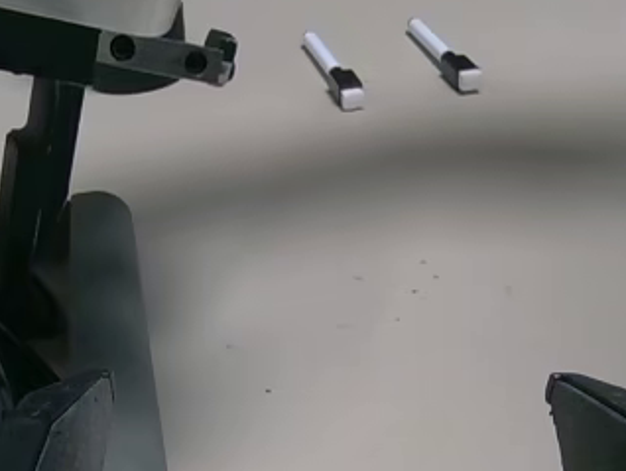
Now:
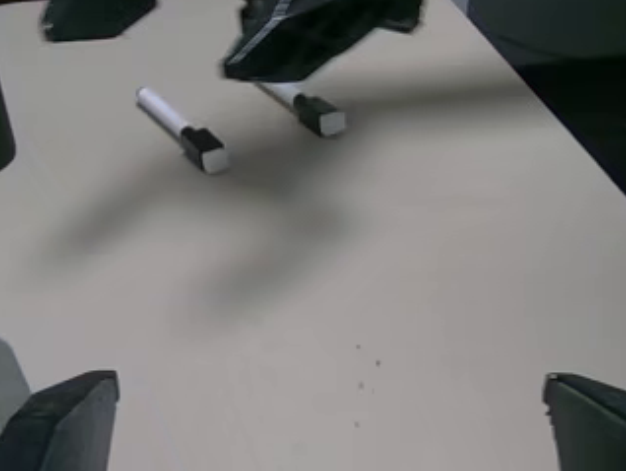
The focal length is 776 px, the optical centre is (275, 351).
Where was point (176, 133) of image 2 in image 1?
[325, 71]
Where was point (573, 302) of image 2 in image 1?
out of view
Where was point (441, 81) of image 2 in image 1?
[595, 61]
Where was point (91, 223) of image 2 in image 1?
[230, 138]
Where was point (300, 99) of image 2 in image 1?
[447, 56]
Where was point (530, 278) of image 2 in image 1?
[606, 240]
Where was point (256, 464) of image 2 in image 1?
[302, 339]
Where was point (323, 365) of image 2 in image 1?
[387, 277]
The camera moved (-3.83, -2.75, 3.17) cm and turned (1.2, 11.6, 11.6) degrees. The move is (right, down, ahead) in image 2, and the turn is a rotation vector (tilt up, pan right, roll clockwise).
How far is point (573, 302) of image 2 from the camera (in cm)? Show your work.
Match in image 1: out of view, so can't triangulate
Depth by eye ≈ 26.5 cm
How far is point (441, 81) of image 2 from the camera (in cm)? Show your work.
Match in image 1: (595, 61)
Lens distortion: small
Without the rotation = (595, 61) rotated by (-1.2, -11.6, -11.6) degrees = (365, 54)
Disparity in x = 365 − 441 = -76 px
Pixels from centre = 365 − 275 = 90 px
Depth = (focal length × move right − pixels from centre × move ahead) / disparity = (776 × (-3.83) − 90 × 3.17) / (-76) = (-2972.08 − 285.3) / (-76) = -3257.38 / (-76) = 42.9 cm
